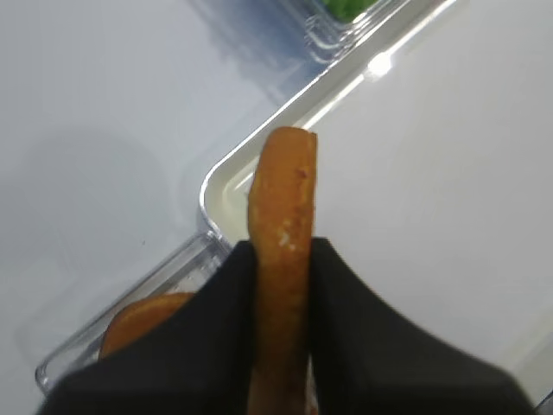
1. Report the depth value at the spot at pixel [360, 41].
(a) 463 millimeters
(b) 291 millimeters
(b) 291 millimeters
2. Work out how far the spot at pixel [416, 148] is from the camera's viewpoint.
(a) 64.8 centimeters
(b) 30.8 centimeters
(b) 30.8 centimeters
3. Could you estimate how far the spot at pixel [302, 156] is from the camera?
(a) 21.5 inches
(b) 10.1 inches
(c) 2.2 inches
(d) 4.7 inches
(d) 4.7 inches
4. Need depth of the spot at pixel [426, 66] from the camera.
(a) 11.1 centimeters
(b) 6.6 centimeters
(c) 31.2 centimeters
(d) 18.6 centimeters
(c) 31.2 centimeters
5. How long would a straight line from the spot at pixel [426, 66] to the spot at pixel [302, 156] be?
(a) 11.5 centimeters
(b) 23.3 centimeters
(b) 23.3 centimeters
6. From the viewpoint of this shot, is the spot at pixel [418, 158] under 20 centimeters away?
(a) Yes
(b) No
(b) No
